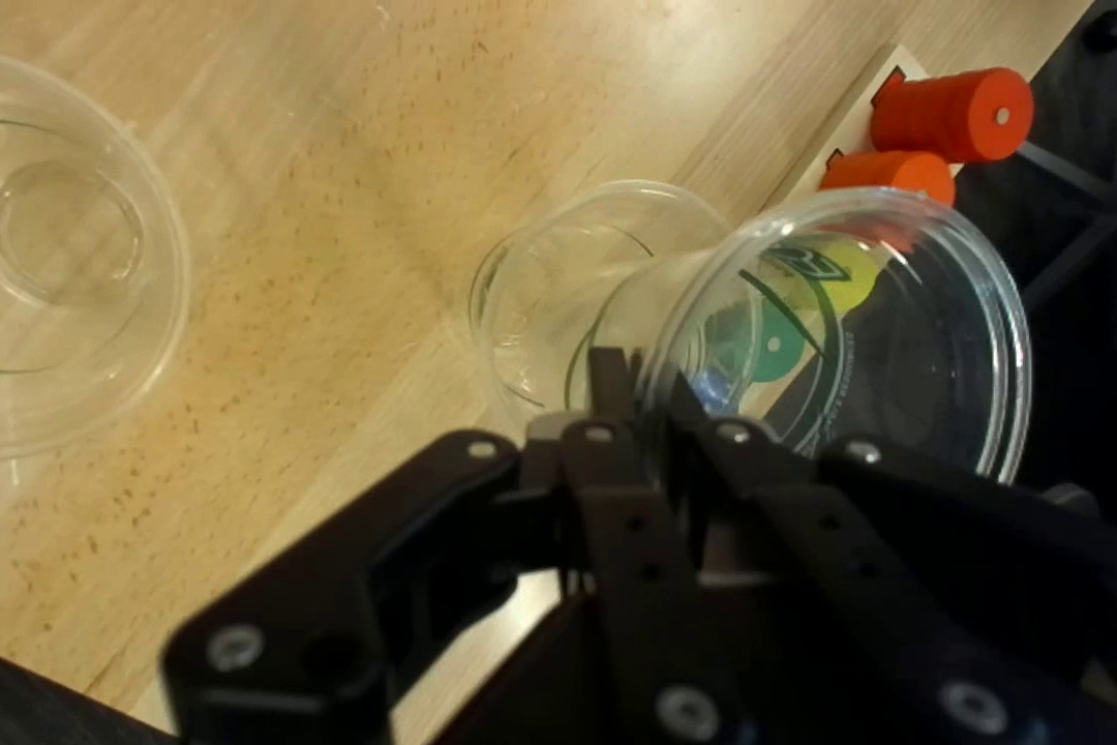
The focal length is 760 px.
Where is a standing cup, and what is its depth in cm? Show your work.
Position in the image: (539, 311)
Edges: (488, 372), (664, 184)
Apparent span = √((664 − 488)² + (372 − 184)²) = 258 px
True span ≈ 11.2 cm
Distance from the camera = focal length × true span / apparent span = 760 × 11.2 / 258 = 33.0 cm
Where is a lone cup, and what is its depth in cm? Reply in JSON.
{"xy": [11, 254], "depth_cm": 26.5}
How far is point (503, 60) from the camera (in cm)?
30.1
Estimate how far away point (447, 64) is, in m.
0.295
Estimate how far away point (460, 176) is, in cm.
30.5
